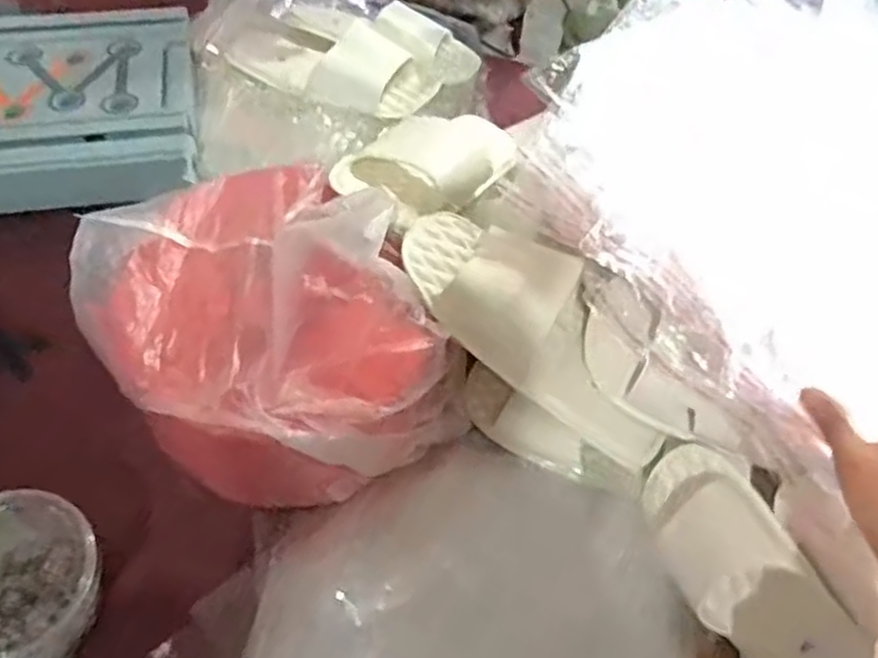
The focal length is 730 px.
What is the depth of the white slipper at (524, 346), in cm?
59.8
